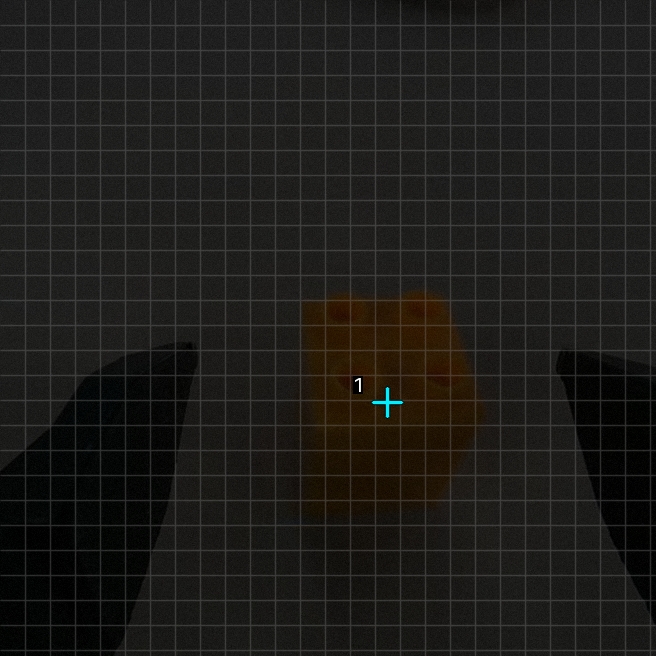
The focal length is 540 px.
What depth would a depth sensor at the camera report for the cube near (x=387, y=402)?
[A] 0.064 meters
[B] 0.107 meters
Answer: B
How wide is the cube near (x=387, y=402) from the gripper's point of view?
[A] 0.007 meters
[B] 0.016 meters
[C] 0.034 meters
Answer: C
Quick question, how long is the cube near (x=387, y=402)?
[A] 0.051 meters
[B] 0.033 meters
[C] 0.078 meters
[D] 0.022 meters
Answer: A
